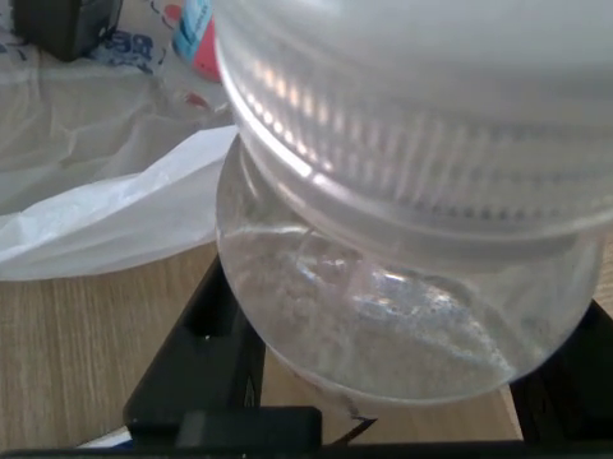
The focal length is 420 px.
Prompt: Taking depth into account, what's the distance between the spot at (143, 236) and the spot at (70, 249)?
Response: ~0.037 m

Prompt: Taking 0.1 m as the threshold, is the spot at (115, 358) beyond it from the camera? Write 1 for yes and 0 for no.
Response: 1

Prompt: Which is at less depth: the spot at (15, 237) or the spot at (143, 236)?
Response: the spot at (15, 237)

Prompt: Estimate the distance between the camera and the spot at (132, 327).
Response: ~0.253 m

Prompt: Between the spot at (54, 282) and the spot at (15, 237), how far is it?
Response: ~0.038 m

Prompt: From this vantage point, how far off is the spot at (54, 282)?
Response: ~0.242 m

Prompt: From the spot at (33, 96), how far is the spot at (115, 358)?
Response: ~0.164 m

Prompt: Estimate the camera's range to the spot at (70, 249).
Response: ~0.229 m

